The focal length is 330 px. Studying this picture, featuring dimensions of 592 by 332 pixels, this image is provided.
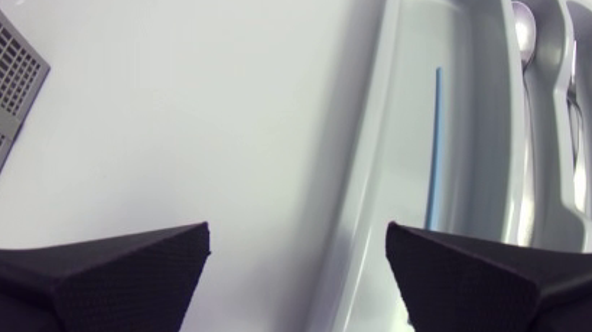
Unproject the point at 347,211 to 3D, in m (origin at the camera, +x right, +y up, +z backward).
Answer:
(0.023, -0.021, -0.145)

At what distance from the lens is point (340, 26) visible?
238 millimetres

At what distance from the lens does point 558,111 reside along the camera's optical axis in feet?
0.597

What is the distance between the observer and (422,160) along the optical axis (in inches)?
7.83

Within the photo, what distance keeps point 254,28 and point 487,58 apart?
0.177 m

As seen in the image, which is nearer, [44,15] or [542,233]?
[542,233]

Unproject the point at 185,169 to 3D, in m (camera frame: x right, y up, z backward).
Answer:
(-0.071, -0.003, -0.204)

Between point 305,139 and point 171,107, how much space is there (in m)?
0.099

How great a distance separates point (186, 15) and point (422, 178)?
22.7 centimetres

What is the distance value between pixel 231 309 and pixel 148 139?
12.6 cm

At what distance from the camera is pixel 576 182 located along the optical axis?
18.3 cm

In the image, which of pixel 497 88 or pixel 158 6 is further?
pixel 158 6

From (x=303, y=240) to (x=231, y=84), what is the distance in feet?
0.386

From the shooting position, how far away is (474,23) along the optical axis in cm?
22.2

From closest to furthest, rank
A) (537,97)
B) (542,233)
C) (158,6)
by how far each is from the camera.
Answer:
(542,233) < (537,97) < (158,6)

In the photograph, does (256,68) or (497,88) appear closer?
(497,88)

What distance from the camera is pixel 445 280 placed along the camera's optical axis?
7.1cm

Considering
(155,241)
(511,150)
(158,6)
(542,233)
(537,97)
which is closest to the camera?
(155,241)

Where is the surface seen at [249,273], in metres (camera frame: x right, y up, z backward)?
(-0.027, -0.063, -0.182)

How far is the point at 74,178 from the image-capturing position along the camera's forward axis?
0.673 feet

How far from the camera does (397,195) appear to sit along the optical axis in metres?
0.192

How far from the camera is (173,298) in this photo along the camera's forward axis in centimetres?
8.0

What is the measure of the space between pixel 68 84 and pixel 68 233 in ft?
0.435
